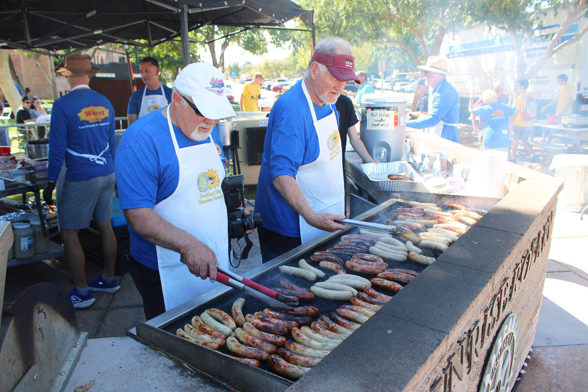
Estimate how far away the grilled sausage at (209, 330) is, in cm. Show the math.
Opposite edges: (193, 317), (224, 339)
Actual size ≈ 17.8 cm
Size in the image = √((224 - 193)² + (339 - 317)²) = 38 px
Focal length ≈ 400 px
Depth = focal length · actual size / size in the image = 400 · 17.8 / 38 = 187.4 cm
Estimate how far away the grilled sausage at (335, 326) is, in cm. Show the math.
Opposite edges: (318, 318), (349, 334)
Actual size ≈ 16.5 cm
Size in the image = √((349 - 318)² + (334 - 318)²) = 35 px
Depth = focal length · actual size / size in the image = 400 · 16.5 / 35 = 188.6 cm
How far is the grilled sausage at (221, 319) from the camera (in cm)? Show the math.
Opposite edges: (207, 309), (236, 326)
Actual size ≈ 16.7 cm
Size in the image = √((236 - 207)² + (326 - 309)²) = 34 px
Depth = focal length · actual size / size in the image = 400 · 16.7 / 34 = 196.5 cm
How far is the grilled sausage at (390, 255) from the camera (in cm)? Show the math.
Opposite edges: (368, 249), (406, 260)
Actual size ≈ 25.6 cm
Size in the image = √((406 - 368)² + (260 - 249)²) = 40 px
Depth = focal length · actual size / size in the image = 400 · 25.6 / 40 = 256.0 cm
